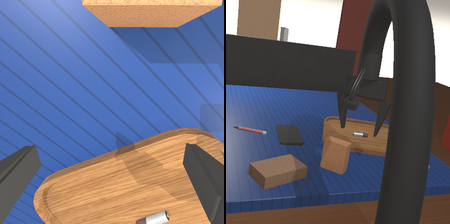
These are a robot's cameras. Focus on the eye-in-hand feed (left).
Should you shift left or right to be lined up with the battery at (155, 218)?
Right.

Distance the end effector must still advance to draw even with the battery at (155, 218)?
7 centimeters.

